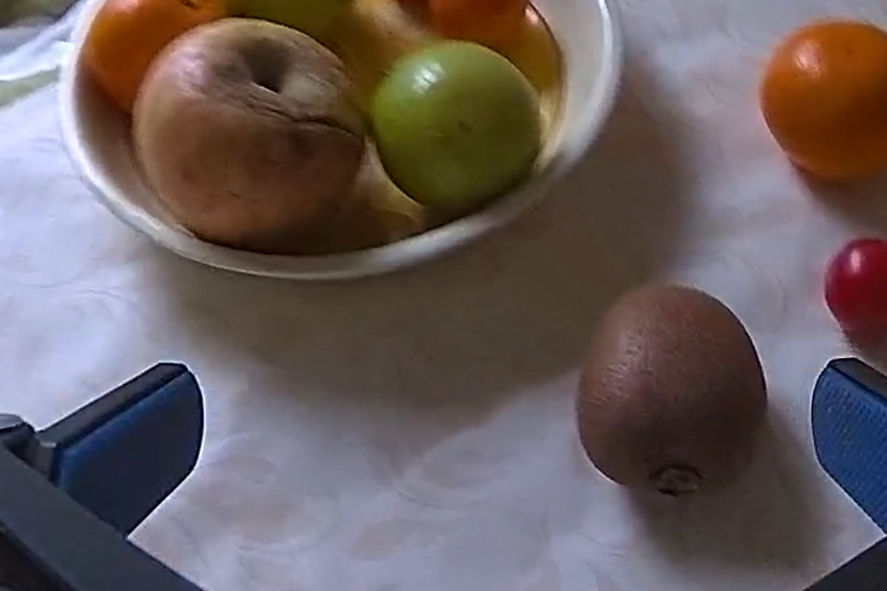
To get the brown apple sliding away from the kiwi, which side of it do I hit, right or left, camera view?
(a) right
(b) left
(a) right
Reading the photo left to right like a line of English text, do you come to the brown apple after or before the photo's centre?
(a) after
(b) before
(b) before
